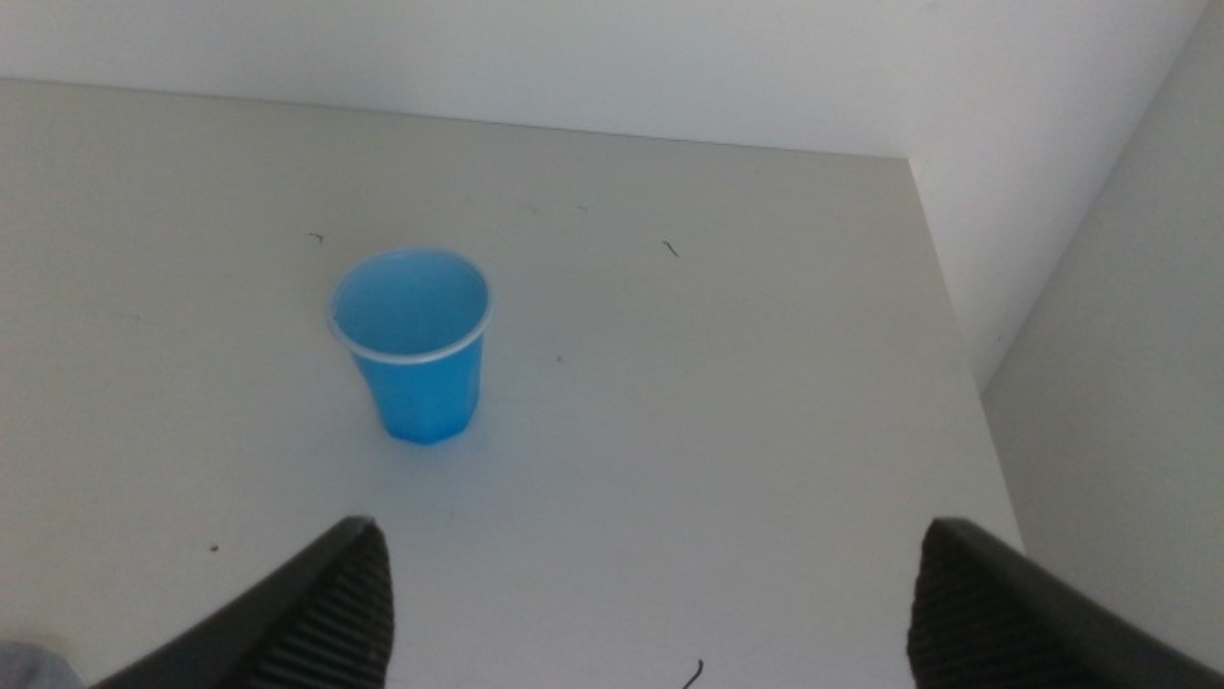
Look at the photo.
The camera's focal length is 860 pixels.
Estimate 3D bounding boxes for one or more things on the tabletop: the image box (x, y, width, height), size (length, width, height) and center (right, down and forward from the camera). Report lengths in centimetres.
- blue plastic cup: [327, 247, 163, 199], [6.7, 6.6, 7.9], [-9.3, 0.8, 41.5] cm

